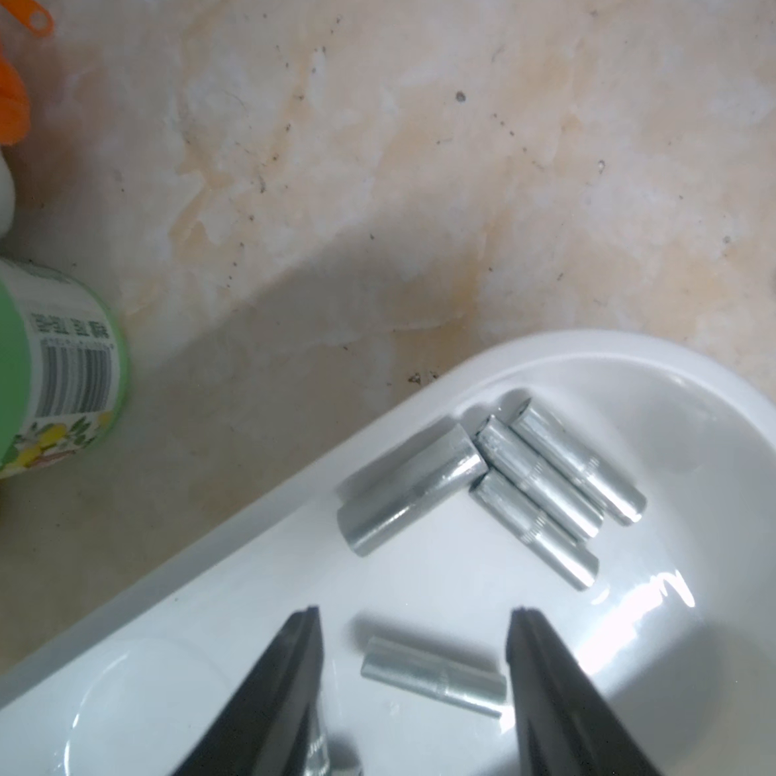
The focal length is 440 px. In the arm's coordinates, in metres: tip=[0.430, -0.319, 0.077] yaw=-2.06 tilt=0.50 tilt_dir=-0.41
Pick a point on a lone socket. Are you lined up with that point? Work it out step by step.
Lone socket: pixel (433, 675)
Where the gripper would land: (432, 544)
Offset right in the image ≈ 0.001 m
Offset up in the image ≈ -0.040 m
Image right, in the arm's axes = (cos(yaw), sin(yaw)) = (cos(-2.06), sin(-2.06)) = (-0.470, -0.883)
Image up, in the arm's axes = (-sin(yaw), cos(yaw)) = (0.883, -0.470)
Move = offset right · image right + offset up · image up = 0.001 · (-0.470, -0.883) + (-0.040) · (0.883, -0.470) = (-0.036, 0.018) m
New position = tip + move = (0.430, -0.319) + (-0.036, 0.018) = (0.394, -0.301) m
Distance to move = √((-0.036)² + 0.018²) = 0.040 m
Lined up (within 0.02 m)? 0.040 ≥ 0.02, so no
